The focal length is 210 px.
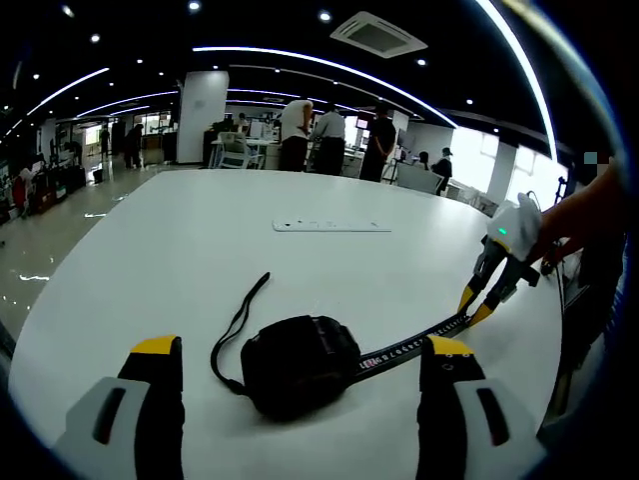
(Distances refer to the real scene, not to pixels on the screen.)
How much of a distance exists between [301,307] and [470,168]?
6446 millimetres

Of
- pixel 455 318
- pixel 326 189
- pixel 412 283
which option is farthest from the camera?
pixel 326 189

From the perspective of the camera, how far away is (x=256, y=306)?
233 mm

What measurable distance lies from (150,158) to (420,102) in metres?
7.049

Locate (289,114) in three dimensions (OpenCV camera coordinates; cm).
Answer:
(-27.0, -164.0, 233.0)

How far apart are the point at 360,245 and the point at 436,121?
705.7cm

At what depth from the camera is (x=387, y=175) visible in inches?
181.20

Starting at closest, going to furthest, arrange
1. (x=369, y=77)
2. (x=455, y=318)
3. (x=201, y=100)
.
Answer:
(x=455, y=318), (x=369, y=77), (x=201, y=100)

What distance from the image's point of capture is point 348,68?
300.3 centimetres

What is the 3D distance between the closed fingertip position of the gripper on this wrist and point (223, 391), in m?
0.106

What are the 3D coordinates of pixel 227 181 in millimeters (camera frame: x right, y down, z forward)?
(-288, -213, 670)

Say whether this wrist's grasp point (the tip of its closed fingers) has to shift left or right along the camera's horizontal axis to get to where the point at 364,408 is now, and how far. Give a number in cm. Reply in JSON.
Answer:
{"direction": "right", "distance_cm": 4.5}

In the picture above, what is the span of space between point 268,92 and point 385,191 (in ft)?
19.177

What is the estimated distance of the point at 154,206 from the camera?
417mm

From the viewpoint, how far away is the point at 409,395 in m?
0.151

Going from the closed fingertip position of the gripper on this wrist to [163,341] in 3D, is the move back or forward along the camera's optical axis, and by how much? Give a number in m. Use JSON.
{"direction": "back", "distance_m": 0.036}

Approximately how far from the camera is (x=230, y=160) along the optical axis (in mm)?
2527

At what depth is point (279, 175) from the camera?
84.8cm

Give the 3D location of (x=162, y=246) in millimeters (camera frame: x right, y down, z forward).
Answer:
(-248, 6, 291)

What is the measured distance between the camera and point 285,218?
18.13 inches

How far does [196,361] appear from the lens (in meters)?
0.153

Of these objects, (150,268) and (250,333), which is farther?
(150,268)

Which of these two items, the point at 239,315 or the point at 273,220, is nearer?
the point at 239,315

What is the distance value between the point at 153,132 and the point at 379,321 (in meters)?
6.459

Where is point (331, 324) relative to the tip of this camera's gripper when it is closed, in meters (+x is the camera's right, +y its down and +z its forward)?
(0.011, -0.005, 0.016)

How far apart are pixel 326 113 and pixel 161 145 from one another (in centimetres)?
445.4

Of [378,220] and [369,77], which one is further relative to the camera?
[369,77]
